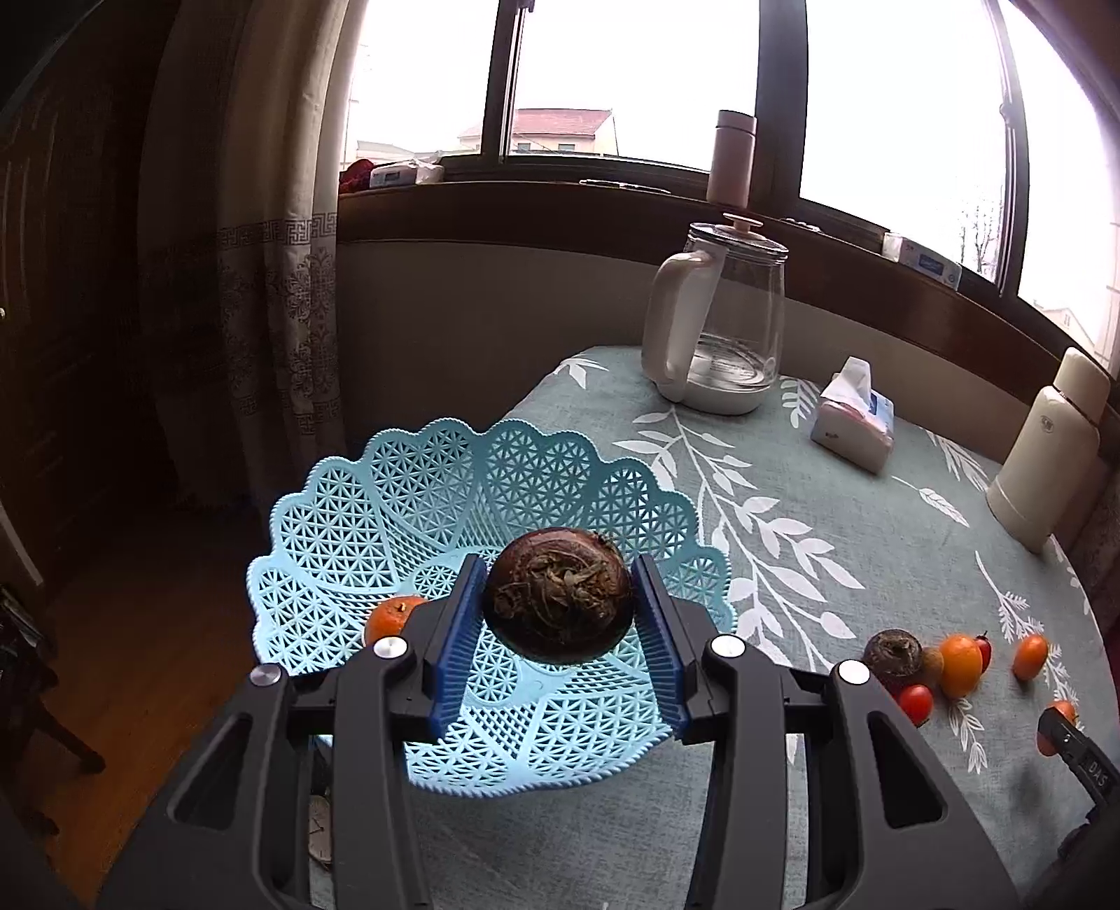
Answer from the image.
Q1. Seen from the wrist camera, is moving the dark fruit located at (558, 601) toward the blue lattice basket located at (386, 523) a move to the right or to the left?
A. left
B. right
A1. A. left

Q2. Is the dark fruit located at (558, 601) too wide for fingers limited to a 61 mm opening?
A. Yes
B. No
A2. B. No

